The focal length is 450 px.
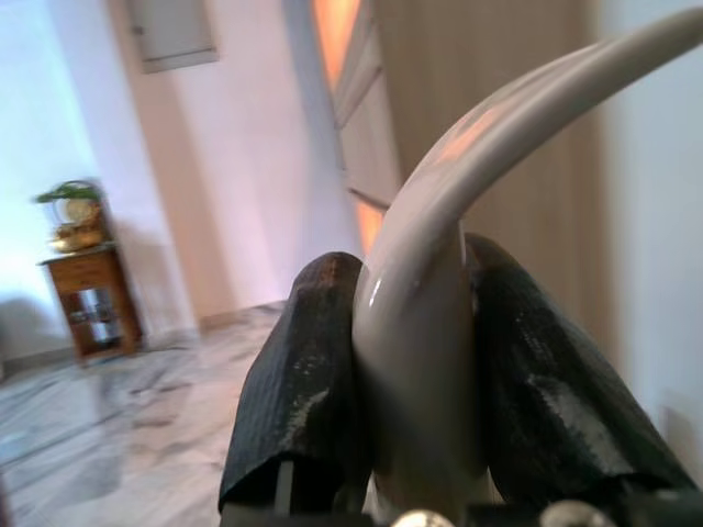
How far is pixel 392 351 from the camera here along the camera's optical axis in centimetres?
6.5

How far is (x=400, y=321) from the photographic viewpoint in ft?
0.209

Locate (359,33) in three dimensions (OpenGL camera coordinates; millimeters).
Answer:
(19, 527, -1038)

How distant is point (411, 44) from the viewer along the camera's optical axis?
2.835ft

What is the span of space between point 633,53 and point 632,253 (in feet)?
3.005

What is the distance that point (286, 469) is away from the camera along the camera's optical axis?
94 mm

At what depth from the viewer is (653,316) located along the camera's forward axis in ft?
2.785

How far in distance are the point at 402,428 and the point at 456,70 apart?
3.014ft

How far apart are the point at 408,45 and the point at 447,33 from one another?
0.263 ft

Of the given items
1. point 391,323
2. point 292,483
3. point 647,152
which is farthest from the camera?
point 647,152

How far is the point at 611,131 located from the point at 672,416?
564 millimetres

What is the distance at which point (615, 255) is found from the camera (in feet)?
2.989

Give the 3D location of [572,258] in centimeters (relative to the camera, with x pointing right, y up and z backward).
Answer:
(47.7, -0.2, -95.2)

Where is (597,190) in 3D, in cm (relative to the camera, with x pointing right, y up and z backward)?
(50.9, 14.0, -91.6)

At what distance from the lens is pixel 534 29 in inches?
34.22

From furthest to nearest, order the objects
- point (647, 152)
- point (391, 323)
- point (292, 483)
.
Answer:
point (647, 152)
point (292, 483)
point (391, 323)

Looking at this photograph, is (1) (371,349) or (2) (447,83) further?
(2) (447,83)

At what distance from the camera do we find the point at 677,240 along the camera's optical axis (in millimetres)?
773

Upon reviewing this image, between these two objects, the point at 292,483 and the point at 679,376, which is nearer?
the point at 292,483

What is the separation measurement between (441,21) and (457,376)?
0.937 metres

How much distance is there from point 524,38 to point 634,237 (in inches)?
17.43

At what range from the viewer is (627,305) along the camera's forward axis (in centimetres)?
90.7

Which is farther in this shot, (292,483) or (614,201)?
(614,201)
